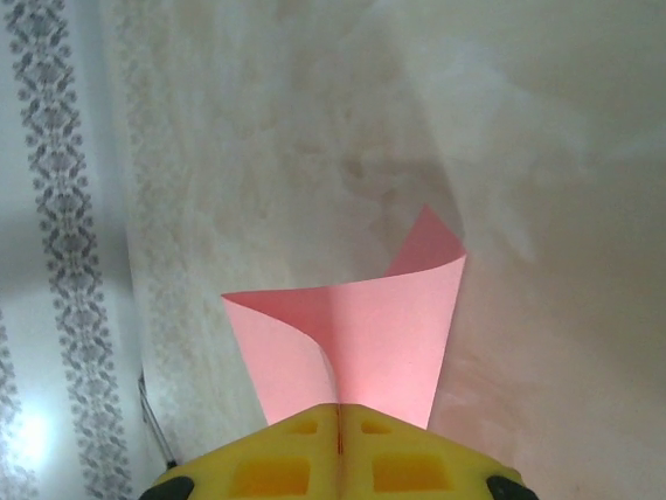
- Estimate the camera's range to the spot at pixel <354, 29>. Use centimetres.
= 15.4
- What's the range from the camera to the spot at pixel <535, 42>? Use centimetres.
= 10.1
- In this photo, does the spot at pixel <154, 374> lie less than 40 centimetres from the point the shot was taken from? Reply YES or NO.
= NO.
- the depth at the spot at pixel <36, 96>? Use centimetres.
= 62.5
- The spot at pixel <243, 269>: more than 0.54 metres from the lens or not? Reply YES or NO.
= NO.
